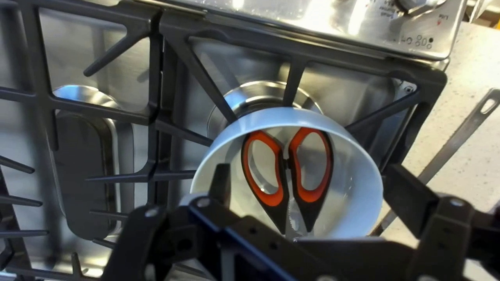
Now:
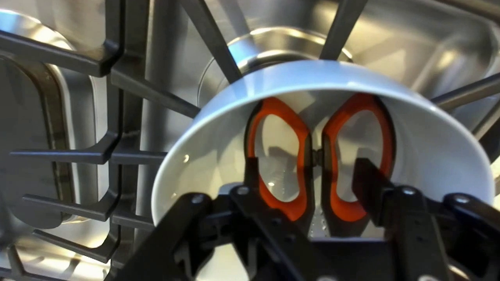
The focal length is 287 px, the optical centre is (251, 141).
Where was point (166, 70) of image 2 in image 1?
[184, 114]
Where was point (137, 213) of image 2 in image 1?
hidden
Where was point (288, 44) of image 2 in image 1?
[267, 92]
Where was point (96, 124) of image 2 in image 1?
[134, 155]
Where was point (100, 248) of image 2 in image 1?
hidden
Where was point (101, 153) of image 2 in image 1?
[146, 174]
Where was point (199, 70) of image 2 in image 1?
[207, 112]
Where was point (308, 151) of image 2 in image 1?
[281, 160]
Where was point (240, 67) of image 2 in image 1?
[235, 109]
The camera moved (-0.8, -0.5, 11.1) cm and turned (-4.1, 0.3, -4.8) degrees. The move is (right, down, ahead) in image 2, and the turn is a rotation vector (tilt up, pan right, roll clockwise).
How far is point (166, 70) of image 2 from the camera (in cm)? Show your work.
Same point in image 1: (184, 114)
Lens distortion: small
Corrected for the turn = (184, 114) rotated by (4.1, -0.3, 4.8) degrees = (185, 87)
Disparity in x = 185 - 166 = 19 px
Pixels from centre = 185 - 251 = -66 px
Depth = (focal length × move right - pixels from centre × move ahead) / disparity = (287 × (-0.8) - (-66) × 11.1) / 19 = (-229.6 - (-732.6)) / 19 = 503 / 19 = 26.5 cm
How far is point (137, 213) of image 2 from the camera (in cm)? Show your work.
Same point in image 1: hidden, so can't triangulate
Depth ≈ 29.1 cm
